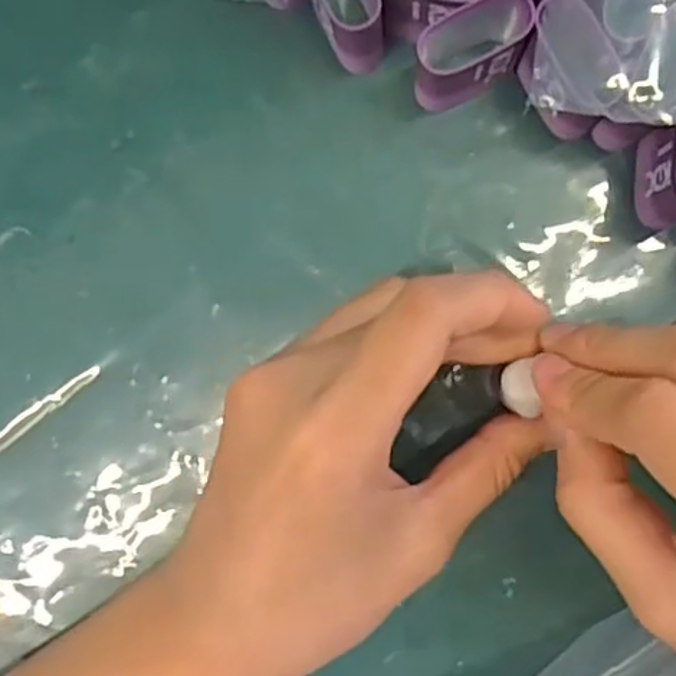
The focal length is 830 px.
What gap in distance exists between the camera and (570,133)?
0.876 feet

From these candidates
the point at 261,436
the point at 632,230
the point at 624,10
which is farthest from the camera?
the point at 632,230

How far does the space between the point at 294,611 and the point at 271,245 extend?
4.60 inches

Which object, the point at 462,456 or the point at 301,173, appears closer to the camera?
the point at 462,456

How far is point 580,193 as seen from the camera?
0.891ft

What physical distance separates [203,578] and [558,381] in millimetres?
106

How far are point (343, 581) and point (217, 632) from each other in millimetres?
35

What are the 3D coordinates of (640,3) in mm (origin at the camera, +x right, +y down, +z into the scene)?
(84, -93, 227)

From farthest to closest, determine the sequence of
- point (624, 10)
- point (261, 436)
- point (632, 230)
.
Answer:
point (632, 230), point (624, 10), point (261, 436)

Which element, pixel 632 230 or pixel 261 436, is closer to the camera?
pixel 261 436

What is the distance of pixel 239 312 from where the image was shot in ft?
0.907

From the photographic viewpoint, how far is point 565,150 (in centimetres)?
27.0

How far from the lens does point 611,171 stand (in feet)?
0.879

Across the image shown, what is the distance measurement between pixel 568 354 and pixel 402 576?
72 mm

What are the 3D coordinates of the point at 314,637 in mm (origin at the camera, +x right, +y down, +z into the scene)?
(-6, 77, 216)

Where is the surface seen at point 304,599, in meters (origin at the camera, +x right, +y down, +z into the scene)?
(-0.008, 0.065, 0.210)

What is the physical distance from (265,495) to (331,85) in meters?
0.141

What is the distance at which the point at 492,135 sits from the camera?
27.2cm

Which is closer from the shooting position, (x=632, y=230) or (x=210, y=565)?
(x=210, y=565)

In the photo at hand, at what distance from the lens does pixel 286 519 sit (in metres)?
0.201

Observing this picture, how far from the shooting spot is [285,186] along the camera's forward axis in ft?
0.888

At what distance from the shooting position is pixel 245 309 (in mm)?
276
